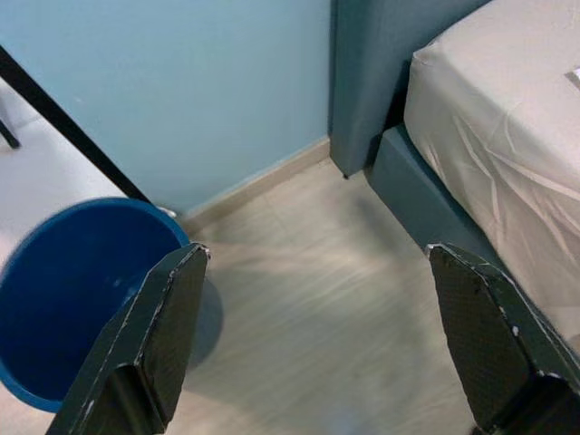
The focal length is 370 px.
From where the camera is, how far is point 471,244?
2.020ft

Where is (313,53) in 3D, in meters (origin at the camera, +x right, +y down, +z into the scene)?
(0.035, -0.282, 0.628)

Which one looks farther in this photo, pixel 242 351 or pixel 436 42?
pixel 242 351

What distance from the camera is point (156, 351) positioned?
7.0 cm

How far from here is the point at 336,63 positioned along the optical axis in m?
0.629

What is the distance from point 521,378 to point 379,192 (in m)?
0.824

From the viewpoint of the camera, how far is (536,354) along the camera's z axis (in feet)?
0.213

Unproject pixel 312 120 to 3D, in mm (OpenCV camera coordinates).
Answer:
(42, -211, 798)

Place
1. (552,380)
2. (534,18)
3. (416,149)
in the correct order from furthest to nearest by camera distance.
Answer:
(416,149) > (534,18) > (552,380)

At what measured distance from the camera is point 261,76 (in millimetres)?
609

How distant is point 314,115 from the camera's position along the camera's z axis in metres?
0.790

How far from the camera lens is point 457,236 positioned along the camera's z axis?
2.149 ft

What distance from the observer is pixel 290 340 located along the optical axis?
80.4 centimetres

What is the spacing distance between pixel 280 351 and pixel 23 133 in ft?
3.106

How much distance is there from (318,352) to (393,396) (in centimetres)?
17.7

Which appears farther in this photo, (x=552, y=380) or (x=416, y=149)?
(x=416, y=149)

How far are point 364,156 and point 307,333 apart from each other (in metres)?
0.419

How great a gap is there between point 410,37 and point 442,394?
679mm

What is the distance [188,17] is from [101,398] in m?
0.501

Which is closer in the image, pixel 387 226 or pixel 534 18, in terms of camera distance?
pixel 534 18

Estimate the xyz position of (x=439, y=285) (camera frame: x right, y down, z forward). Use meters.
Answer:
(0.043, 0.020, 0.107)

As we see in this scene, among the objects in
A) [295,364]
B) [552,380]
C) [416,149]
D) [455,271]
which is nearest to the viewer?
[552,380]

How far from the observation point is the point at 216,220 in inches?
35.18
